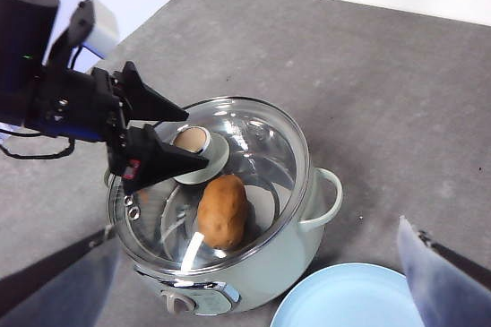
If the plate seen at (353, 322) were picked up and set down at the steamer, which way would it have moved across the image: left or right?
Left
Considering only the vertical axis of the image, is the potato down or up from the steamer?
Up
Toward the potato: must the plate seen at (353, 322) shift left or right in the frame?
Left
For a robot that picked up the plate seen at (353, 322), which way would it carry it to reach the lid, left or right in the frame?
Left
